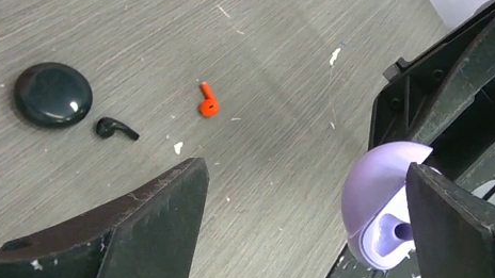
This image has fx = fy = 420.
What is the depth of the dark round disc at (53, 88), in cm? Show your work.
True size ≈ 4.6 cm
Opposite edges: (53, 63), (53, 128)
Size in the image = 128 - 63 = 65 px
Depth = focal length · true size / size in the image = 420 · 4.6 / 65 = 29.7 cm
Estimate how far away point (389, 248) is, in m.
0.159
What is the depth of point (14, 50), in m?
0.296
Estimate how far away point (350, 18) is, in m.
0.552
